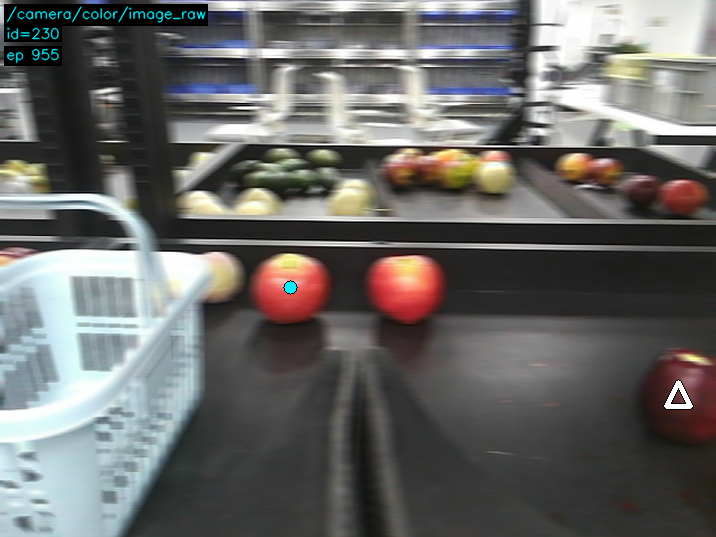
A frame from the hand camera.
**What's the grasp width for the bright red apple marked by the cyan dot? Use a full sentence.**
The bright red apple marked by the cyan dot is approximately 9.6 centimetres in width.

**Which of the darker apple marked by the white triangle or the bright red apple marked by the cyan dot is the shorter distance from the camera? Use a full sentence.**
Comparing how far the darker apple marked by the white triangle and the bright red apple marked by the cyan dot are from the camera, the nearer is the darker apple.

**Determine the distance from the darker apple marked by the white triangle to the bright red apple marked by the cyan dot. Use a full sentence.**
The segment joining the darker apple marked by the white triangle and the bright red apple marked by the cyan dot has a length of 42.9 centimetres.

